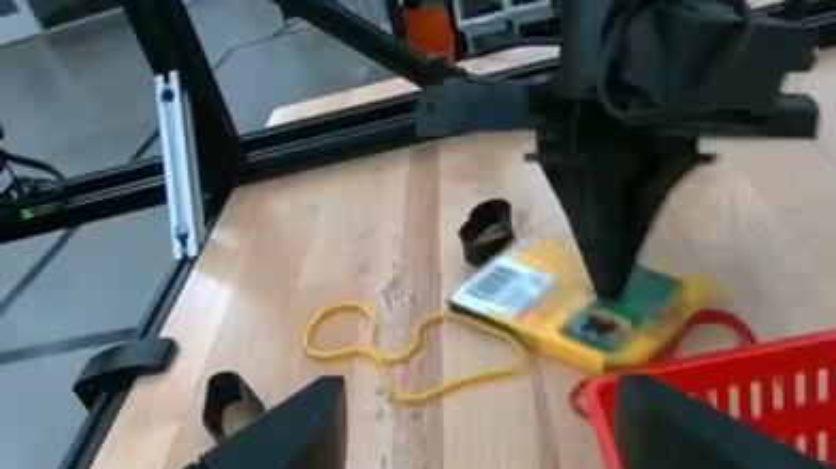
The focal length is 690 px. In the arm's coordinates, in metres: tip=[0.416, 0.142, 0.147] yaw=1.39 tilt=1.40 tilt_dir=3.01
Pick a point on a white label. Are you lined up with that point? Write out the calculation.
White label: pixel (500, 290)
Going straight down, the gripper lands: below the image
Offset right in the image ~ -0.002 m
Offset up in the image ~ 0.238 m
Image right, in the arm's axes = (cos(yaw), sin(yaw)) = (cos(1.39), sin(1.39)) = (0.180, 0.984)
Image up, in the arm's axes = (-sin(yaw), cos(yaw)) = (-0.984, 0.180)
Move = offset right * image right + offset up * image up = -0.002 * (0.180, 0.984) + 0.238 * (-0.984, 0.180) = (-0.235, 0.041) m
Goal = tip + move = (0.416, 0.142) + (-0.235, 0.041) = (0.181, 0.183) m
Distance to move = sqrt((-0.235)**2 + 0.041**2) = 0.239 m
Lined up (within 0.02 m)? 0.239 >= 0.02, so no
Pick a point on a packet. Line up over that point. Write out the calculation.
Packet: pixel (623, 314)
Going straight down, the gripper lands: below the image
Offset right in the image ~ 0.054 m
Offset up in the image ~ 0.197 m
Image right, in the arm's axes = (cos(yaw), sin(yaw)) = (cos(1.39), sin(1.39)) = (0.180, 0.984)
Image up, in the arm's axes = (-sin(yaw), cos(yaw)) = (-0.984, 0.180)
Move = offset right * image right + offset up * image up = 0.054 * (0.180, 0.984) + 0.197 * (-0.984, 0.180) = (-0.184, 0.089) m
Goal = tip + move = (0.416, 0.142) + (-0.184, 0.089) = (0.232, 0.231) m
Distance to move = sqrt((-0.184)**2 + 0.089**2) = 0.204 m
Lined up before moving (within 0.02 m)? 0.204 >= 0.02, so no
